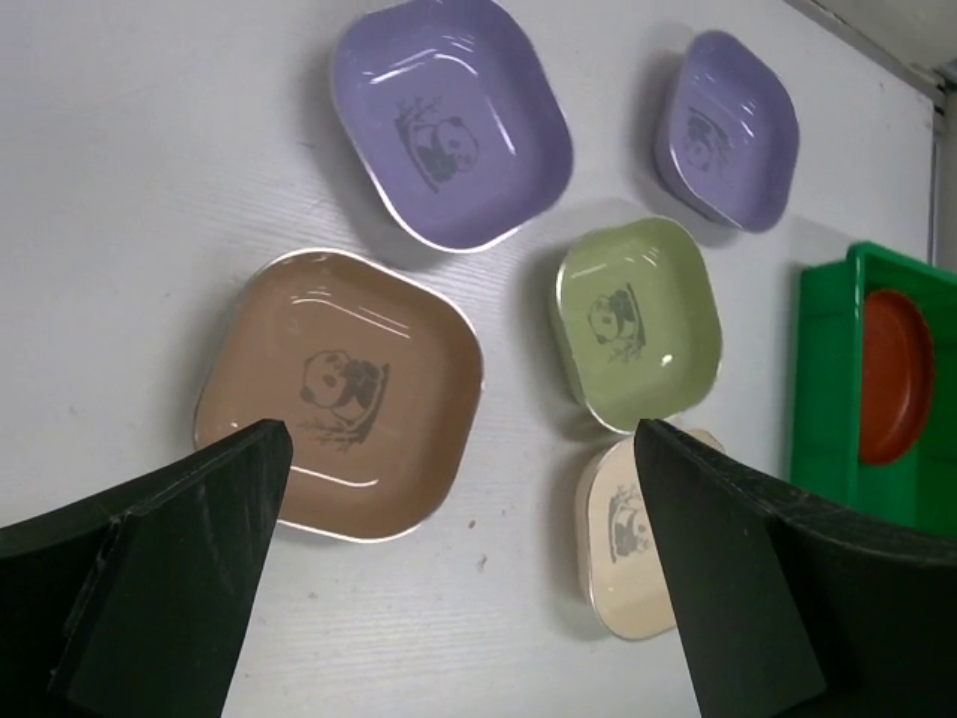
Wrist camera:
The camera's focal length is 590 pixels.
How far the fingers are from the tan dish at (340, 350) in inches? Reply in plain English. roughly 8.1 in
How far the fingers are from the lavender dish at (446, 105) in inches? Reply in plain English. roughly 11.4 in
